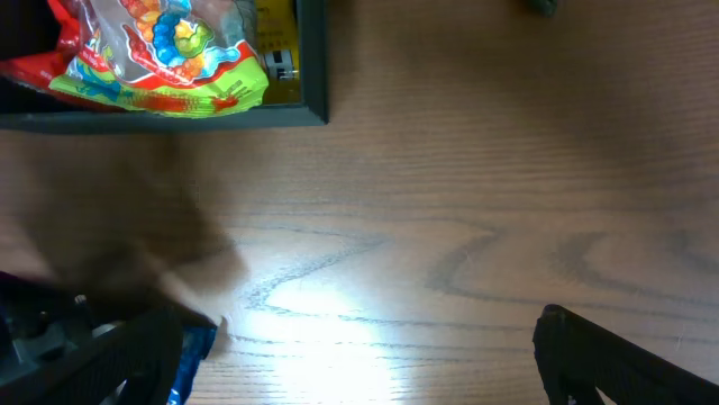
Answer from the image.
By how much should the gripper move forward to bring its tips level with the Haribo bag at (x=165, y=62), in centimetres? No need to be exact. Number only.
11

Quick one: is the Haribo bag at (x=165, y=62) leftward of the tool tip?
yes

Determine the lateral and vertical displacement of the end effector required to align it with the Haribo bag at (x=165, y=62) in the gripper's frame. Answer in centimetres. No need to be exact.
left by 9 and up by 6

